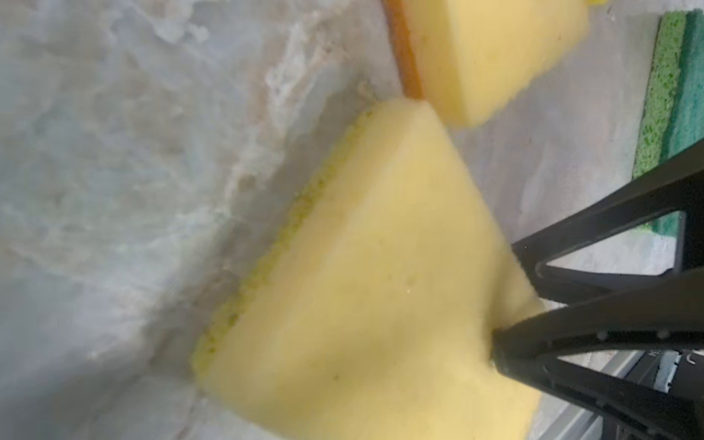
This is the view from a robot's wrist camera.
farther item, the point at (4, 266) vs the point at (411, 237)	point at (411, 237)
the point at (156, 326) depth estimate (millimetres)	101
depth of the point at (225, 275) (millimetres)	109
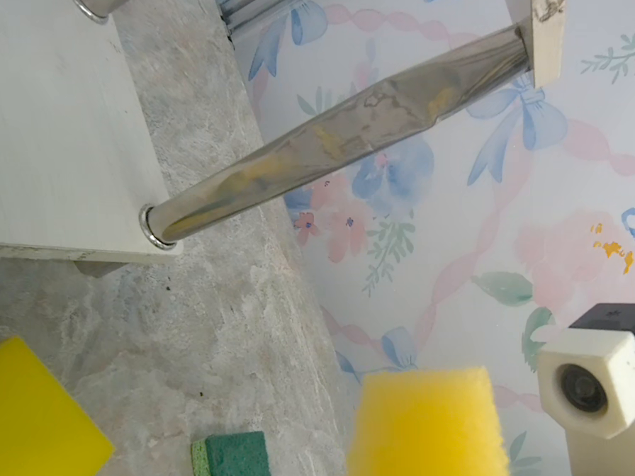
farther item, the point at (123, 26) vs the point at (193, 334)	point at (123, 26)
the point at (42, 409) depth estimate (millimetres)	295
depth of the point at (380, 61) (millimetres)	754
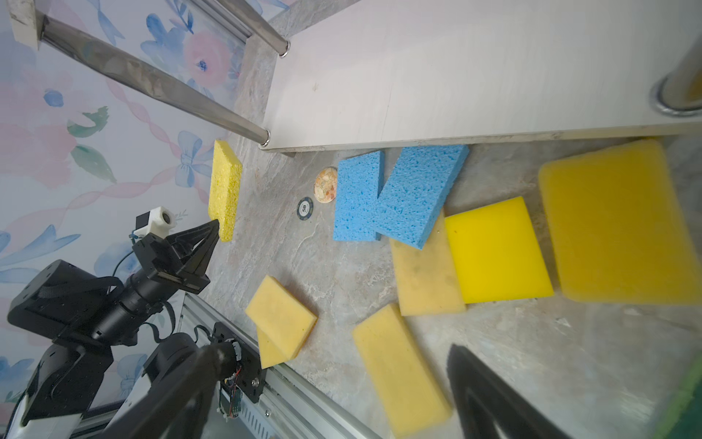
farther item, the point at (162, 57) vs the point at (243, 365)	point at (162, 57)
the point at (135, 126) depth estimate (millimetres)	588
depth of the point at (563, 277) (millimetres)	199
